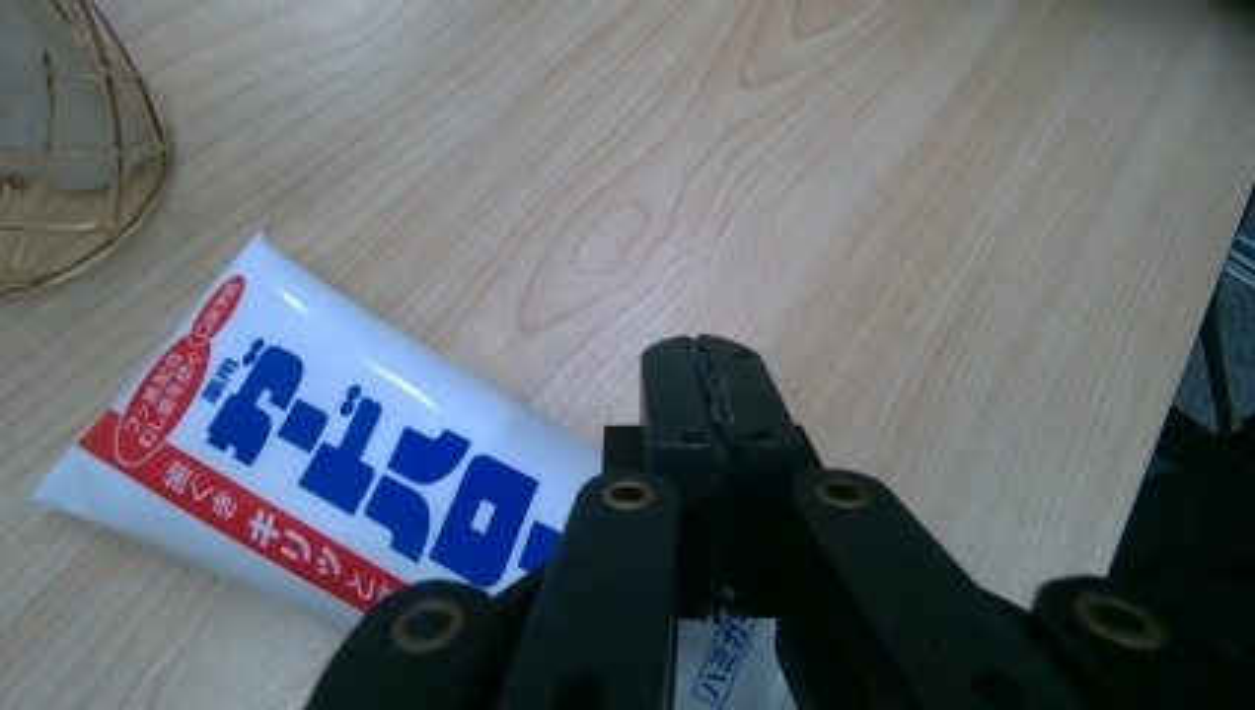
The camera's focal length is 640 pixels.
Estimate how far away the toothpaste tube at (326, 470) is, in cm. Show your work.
Physical size ≈ 4.7 cm
Opposite edges: (255, 583), (409, 341)
Apparent size = √((409 − 255)² + (583 − 341)²) = 287 px
Distance = focal length × physical size / apparent size = 640 × 4.7 / 287 = 10.5 cm
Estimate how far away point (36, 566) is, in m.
0.115
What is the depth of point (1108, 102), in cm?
19.6
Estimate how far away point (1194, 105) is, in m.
0.199
